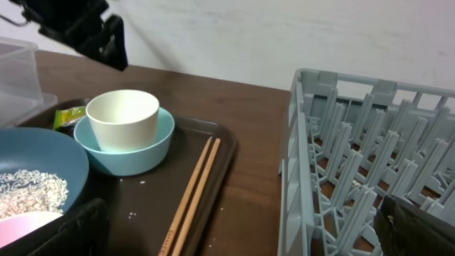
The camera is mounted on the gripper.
### If the white cup were shoved straight away from the rice, which way would it slide in the camera's view, left or right?
Right

### Rotate the picture so its left edge becomes the top. Is the rice now below or above the white cup?
Above

### If I push the black tray at (150, 199) from its left side, will it move toward the centre or away from the centre of the photo?
Toward the centre

### Suppose the arm on whichever side of the frame is closer handles the light-blue bowl at (117, 164). Is that the left-side arm?
Yes

